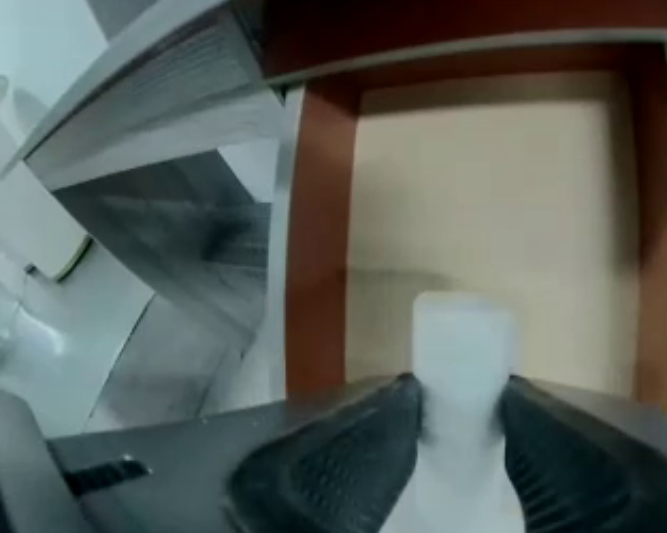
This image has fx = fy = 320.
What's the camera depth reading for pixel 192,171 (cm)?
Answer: approximately 82.4 cm
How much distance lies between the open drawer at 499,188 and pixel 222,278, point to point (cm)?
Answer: approximately 83.6 cm
